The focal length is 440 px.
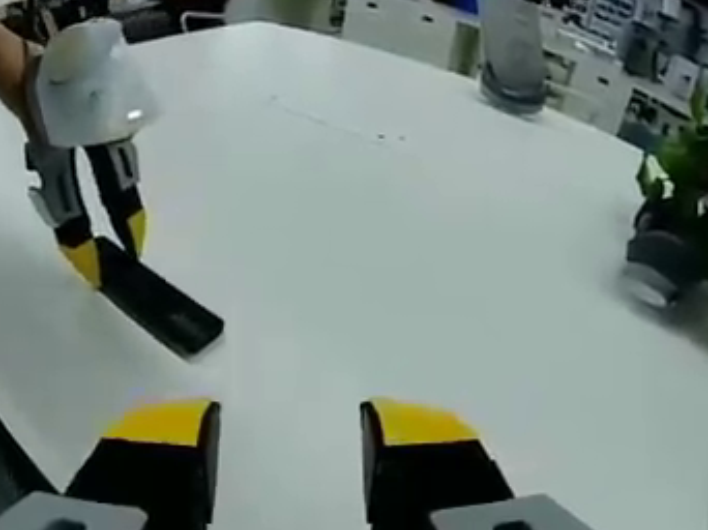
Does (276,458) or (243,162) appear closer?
(276,458)

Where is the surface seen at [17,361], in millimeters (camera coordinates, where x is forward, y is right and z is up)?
(242, -237, -81)

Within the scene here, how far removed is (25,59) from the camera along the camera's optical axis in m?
0.203

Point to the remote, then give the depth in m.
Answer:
[162,309], 0.310 m

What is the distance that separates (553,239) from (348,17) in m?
2.770

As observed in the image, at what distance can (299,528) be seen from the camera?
220 mm

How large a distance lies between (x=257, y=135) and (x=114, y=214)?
1.006 ft

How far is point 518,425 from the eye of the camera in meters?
0.303

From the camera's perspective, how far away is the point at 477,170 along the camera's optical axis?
62.1cm

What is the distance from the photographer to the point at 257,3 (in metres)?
3.050

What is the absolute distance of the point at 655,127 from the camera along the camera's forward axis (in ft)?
8.088

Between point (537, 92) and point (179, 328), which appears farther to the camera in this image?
point (537, 92)

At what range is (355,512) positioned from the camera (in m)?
0.235

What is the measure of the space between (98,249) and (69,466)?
19.4 centimetres

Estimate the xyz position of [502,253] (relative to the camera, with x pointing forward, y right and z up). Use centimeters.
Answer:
(47.1, 16.6, 0.9)

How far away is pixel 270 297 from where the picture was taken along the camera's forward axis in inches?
14.07

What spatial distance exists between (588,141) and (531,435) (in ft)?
2.645

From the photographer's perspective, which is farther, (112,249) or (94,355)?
(112,249)
